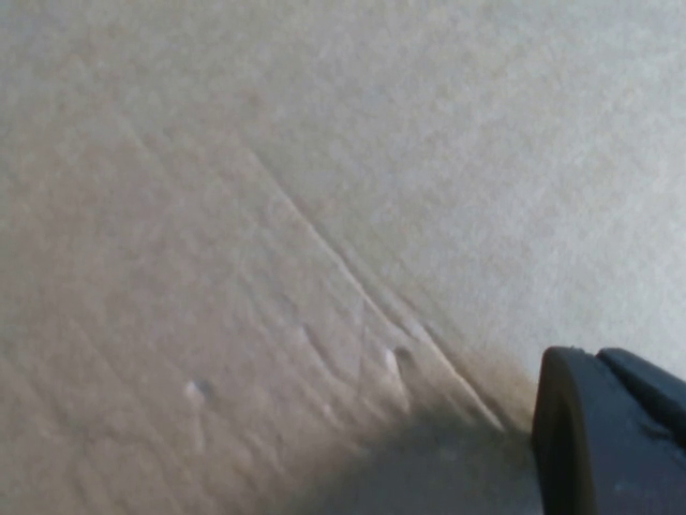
Q1. How far is pixel (139,128) from where the picture was taken?
A) 658 mm B) 1320 mm C) 164 mm D) 328 mm
A1. C

Q2. How far is pixel (17,334) from where the picture was taken?
A) 143 mm B) 88 mm
A2. A

Q3. How far is pixel (341,93) from where the picture was taken?
A) 50 mm B) 114 mm C) 172 mm D) 76 mm
A3. C

Q4. How far is pixel (349,83) from where the picture was taken?
A) 103 mm B) 173 mm C) 292 mm D) 491 mm
A4. B

Q5. How far is pixel (19,350) from where the picture was taken?
A) 415 mm B) 243 mm C) 142 mm D) 83 mm
A5. C

Q6. How far is pixel (173,136) from where the picture was taken?
A) 99 mm B) 164 mm C) 272 mm
A6. B

